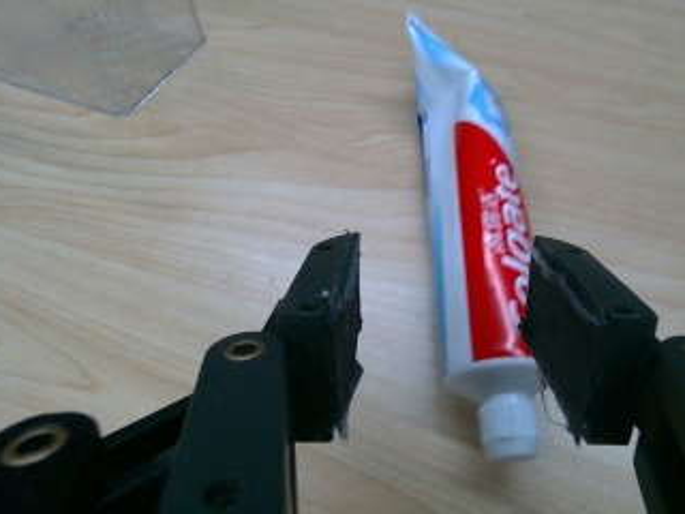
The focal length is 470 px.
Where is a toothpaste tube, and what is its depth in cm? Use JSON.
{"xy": [478, 210], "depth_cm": 16.8}
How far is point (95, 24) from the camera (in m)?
0.215
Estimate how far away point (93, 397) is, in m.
0.172
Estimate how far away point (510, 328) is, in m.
0.144
